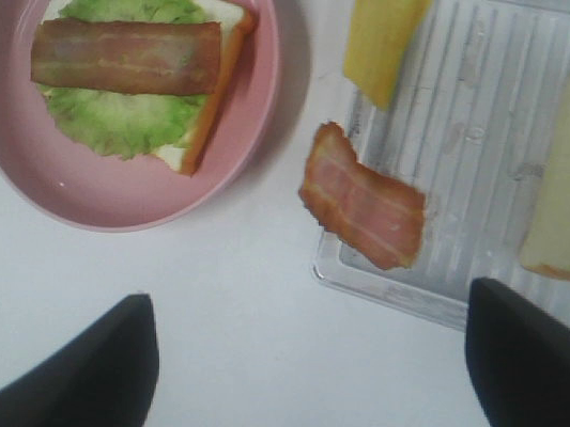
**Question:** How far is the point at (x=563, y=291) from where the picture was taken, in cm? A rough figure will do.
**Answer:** ~29 centimetres

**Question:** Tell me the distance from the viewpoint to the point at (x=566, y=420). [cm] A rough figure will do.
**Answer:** ~8 centimetres

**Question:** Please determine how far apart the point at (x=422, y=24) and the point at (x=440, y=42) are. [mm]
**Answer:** ~15 millimetres

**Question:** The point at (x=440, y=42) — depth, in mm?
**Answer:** ~310 millimetres

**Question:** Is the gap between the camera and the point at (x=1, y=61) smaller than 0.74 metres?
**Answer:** Yes

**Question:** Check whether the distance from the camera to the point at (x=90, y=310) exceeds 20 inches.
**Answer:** No

